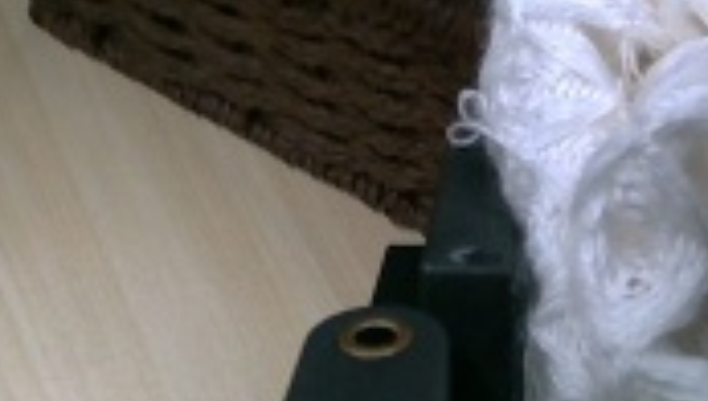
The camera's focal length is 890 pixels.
How far does the spot at pixel [583, 214] lie from the point of view of this shot? Roughly is fine.
77 mm.
Report the depth value at the spot at pixel [681, 6]. Roughly is fine.
79 mm.
Less than 40 mm from the camera: is that where the spot at pixel [587, 104] is?
No.
checking depth order, the spot at pixel [525, 67] or the spot at pixel [431, 6] nearer the camera?
The spot at pixel [525, 67].
For this image, determine the depth of the spot at pixel [386, 51]. Roughly is fine.
169 mm.
What's the distance to the spot at pixel [681, 227] from the camera position? Roughly is fine.
74 mm.
Give the 3D distance separating the spot at pixel [587, 104] and the spot at pixel [681, 6]. Roughly is fine.
13 mm.
Measure how far the spot at pixel [431, 6] and the spot at pixel [583, 214] are from each other. Roughly is fine.
83 mm.
